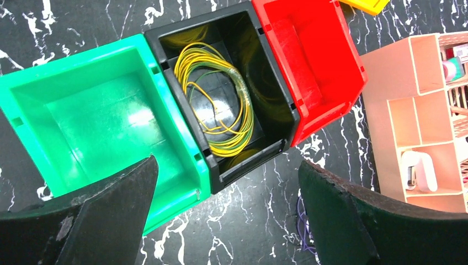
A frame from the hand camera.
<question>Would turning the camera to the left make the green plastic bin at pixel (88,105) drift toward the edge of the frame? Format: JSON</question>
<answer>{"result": "no"}</answer>
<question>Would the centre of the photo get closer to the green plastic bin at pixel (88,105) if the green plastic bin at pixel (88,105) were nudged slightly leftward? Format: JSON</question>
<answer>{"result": "no"}</answer>
